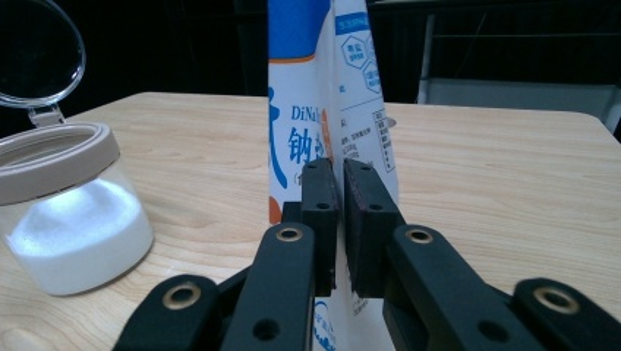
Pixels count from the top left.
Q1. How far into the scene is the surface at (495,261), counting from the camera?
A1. Close to 20.1 centimetres.

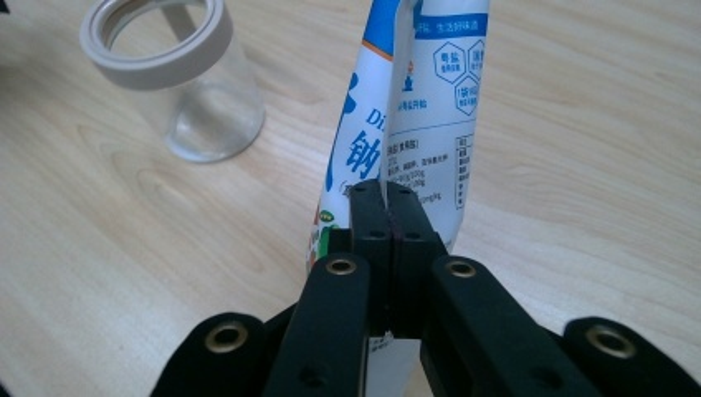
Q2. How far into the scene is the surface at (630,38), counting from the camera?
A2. Close to 29.3 centimetres.

